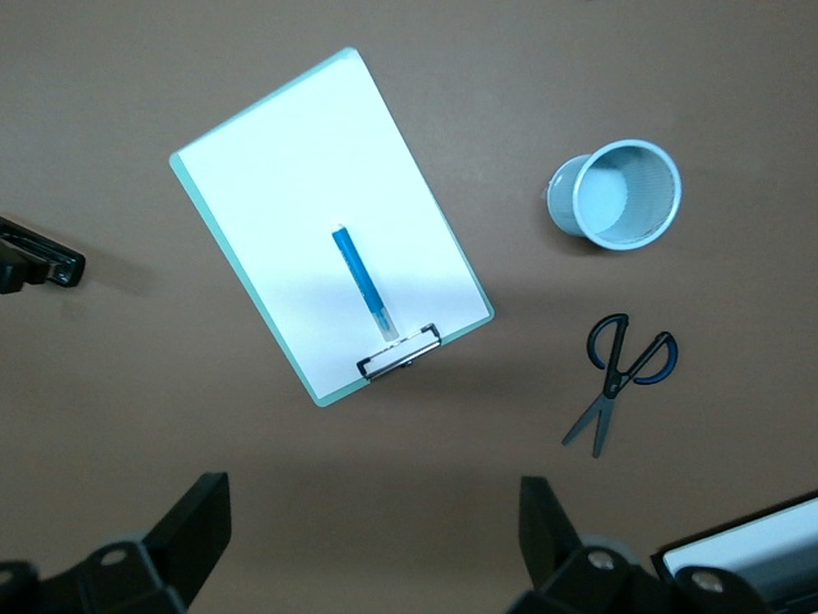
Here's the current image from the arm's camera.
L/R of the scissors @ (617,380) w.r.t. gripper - right
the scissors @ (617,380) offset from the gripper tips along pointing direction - 36.2 centimeters
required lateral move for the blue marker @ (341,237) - left
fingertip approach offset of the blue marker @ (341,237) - 35.4 centimeters
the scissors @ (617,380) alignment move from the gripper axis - 23.7 centimeters to the right; 6.0 centimeters down
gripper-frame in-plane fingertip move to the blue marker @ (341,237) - 5.7 centimeters to the left; 9.3 centimeters up
